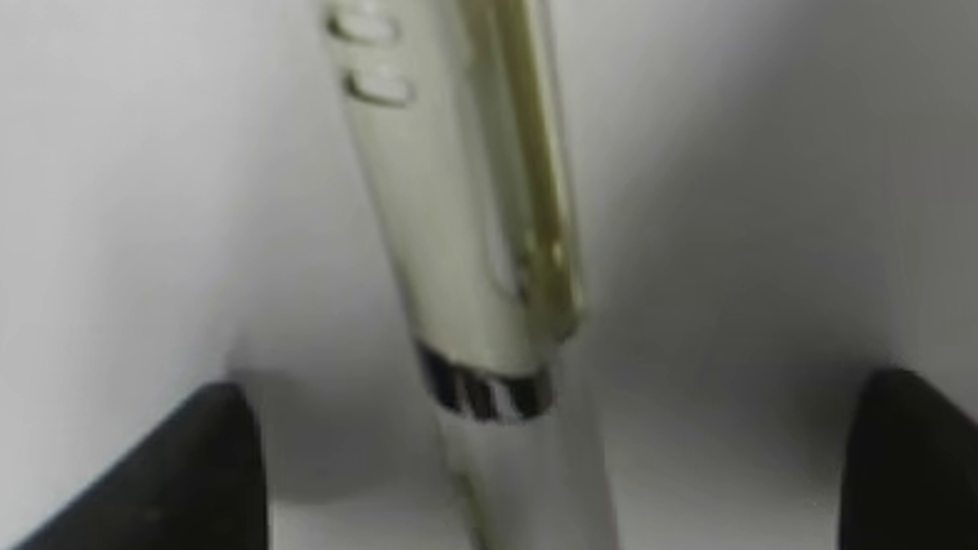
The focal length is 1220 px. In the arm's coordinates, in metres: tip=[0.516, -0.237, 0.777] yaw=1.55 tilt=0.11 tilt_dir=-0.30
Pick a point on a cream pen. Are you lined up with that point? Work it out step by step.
Cream pen: at (479, 292)
Going straight down, the gripper lands at: (558, 476)
Error right in the image ≈ -0.007 m
Error up in the image ≈ 0.027 m
Image right, in the arm's axes = (cos(yaw), sin(yaw)) = (cos(1.55), sin(1.55)) = (0.021, 1.000)
Image up, in the arm's axes = (-sin(yaw), cos(yaw)) = (-1.000, 0.021)
Move = error right * image right + error up * image up = -0.007 * (0.021, 1.000) + 0.027 * (-1.000, 0.021) = (-0.027, -0.006) m
Goal = tip + move = (0.516, -0.237) + (-0.027, -0.006) = (0.489, -0.243) m
Length of the move = sqrt((-0.027)^2 + (-0.006)^2) = 0.028 m
Lined up (within 0.02 m)? 0.028 >= 0.02, so no
